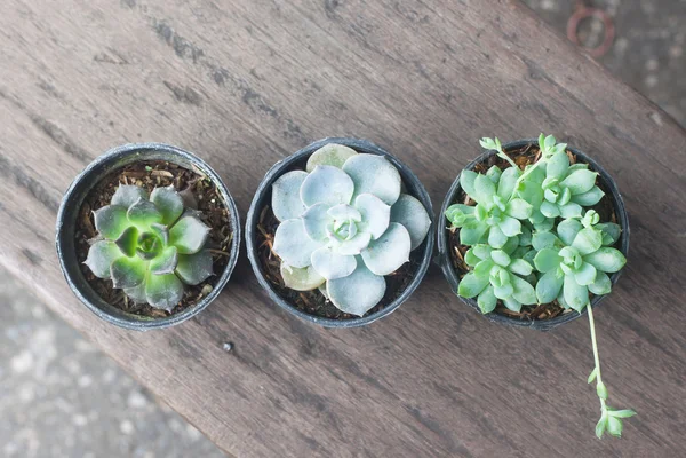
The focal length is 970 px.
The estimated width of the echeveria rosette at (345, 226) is 71 mm.
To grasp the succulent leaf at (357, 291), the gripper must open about 25 mm.
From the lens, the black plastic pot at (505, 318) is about 440 mm away.
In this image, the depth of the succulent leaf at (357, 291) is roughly 422 mm.
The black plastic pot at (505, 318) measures 84 mm across.
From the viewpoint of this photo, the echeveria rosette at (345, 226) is 410 mm away.
